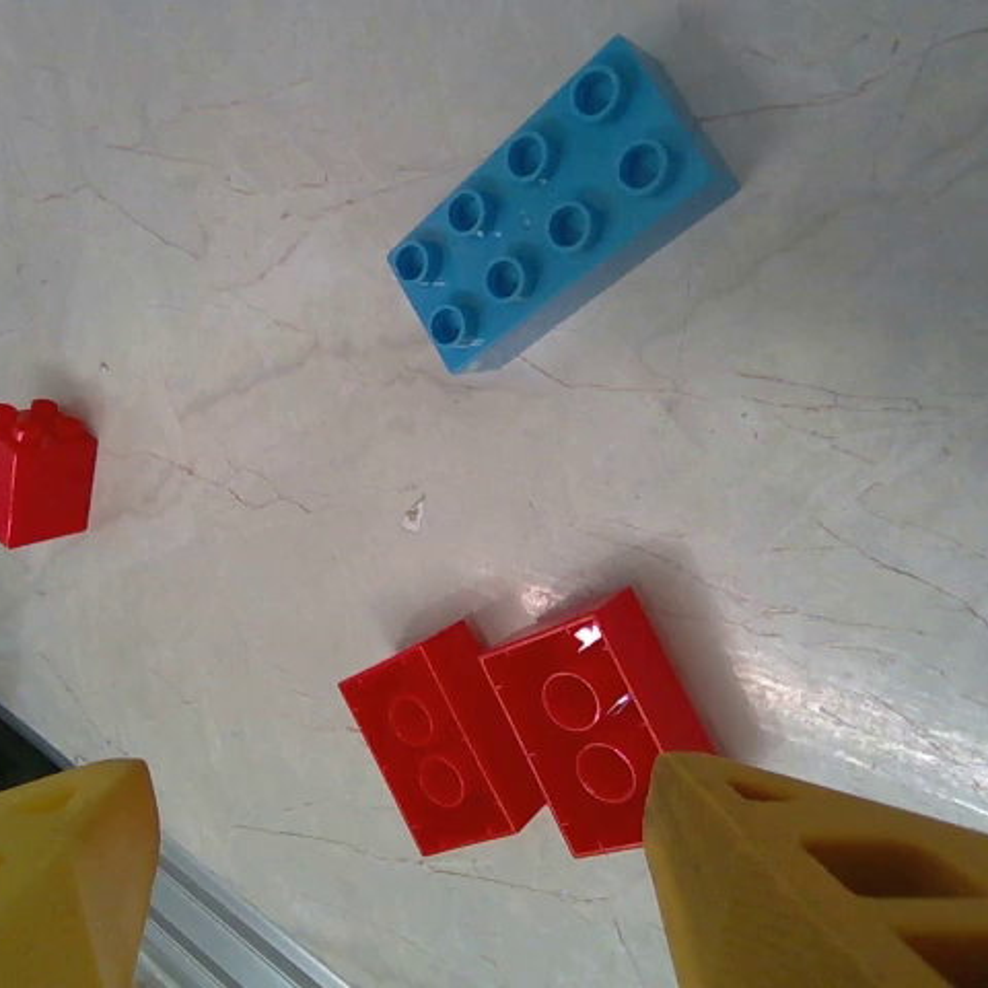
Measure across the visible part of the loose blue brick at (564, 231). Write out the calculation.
Physical size ≈ 3.4 cm
Edges: (500, 144), (606, 286)
Apparent size = √((606 - 500)² + (286 - 144)²) = 177 px
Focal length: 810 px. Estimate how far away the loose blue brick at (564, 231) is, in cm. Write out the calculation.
Depth = focal length · physical size / apparent size = 810 · 3.4 / 177 = 15.6 cm
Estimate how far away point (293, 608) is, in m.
0.25
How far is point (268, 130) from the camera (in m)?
0.22
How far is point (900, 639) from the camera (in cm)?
14.8
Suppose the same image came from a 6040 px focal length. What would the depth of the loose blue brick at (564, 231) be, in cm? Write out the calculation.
Depth = focal length · physical size / apparent size = 6040 · 3.4 / 177 = 116.0 cm
